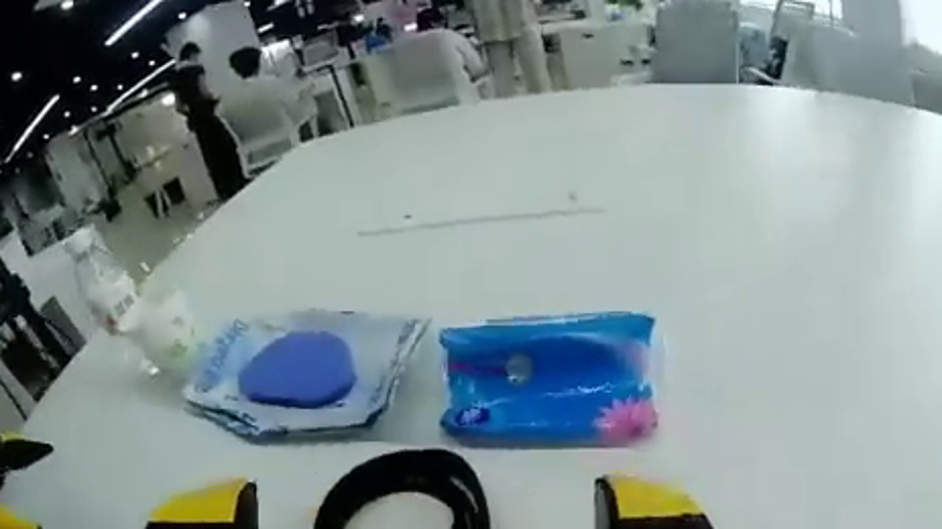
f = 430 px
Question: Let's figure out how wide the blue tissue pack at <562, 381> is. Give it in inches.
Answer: In reality, the blue tissue pack at <562, 381> is 2.9 inches wide.

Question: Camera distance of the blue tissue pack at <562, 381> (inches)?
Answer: The camera sees the blue tissue pack at <562, 381> at a depth of 9.7 inches.

